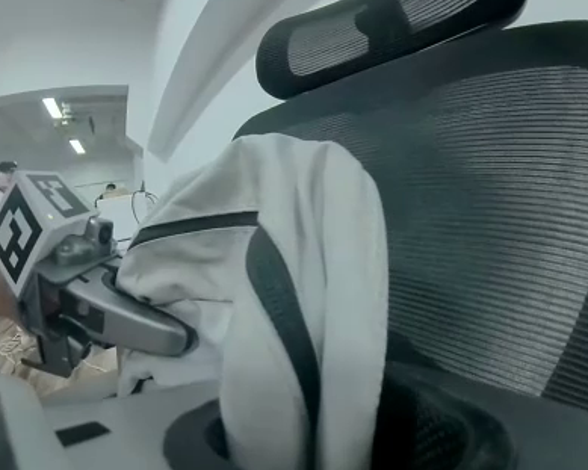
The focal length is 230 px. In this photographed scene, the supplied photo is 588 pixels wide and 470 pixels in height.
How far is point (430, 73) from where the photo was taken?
0.17 metres

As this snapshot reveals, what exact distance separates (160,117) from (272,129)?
4.360ft

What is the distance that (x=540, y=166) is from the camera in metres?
0.10

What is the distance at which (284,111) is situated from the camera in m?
0.32

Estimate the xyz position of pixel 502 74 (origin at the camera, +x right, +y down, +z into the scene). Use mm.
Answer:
(160, -136, 114)

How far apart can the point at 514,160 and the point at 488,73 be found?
0.08 meters

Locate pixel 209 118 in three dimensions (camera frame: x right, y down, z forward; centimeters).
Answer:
(-37.9, -49.7, 93.7)

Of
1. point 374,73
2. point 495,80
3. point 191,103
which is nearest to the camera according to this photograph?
point 495,80

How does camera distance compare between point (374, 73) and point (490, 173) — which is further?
point (374, 73)

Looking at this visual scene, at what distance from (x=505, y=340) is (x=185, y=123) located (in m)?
1.57

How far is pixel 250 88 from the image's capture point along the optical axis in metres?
0.63

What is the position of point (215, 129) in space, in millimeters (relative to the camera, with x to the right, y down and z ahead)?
(-327, -422, 886)

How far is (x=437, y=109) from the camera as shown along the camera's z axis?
16.6cm

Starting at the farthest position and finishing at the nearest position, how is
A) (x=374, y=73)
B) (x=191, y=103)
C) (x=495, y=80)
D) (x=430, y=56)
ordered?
1. (x=191, y=103)
2. (x=374, y=73)
3. (x=430, y=56)
4. (x=495, y=80)

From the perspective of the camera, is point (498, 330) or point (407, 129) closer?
point (498, 330)

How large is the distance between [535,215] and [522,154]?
0.160ft

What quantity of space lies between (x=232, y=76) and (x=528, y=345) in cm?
98.2

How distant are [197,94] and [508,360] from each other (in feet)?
4.60

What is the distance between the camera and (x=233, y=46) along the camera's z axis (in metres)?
0.71

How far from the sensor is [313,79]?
0.29 m

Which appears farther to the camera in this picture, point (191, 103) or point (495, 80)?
point (191, 103)

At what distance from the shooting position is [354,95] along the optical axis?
0.788 feet

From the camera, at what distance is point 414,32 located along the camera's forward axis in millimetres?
174
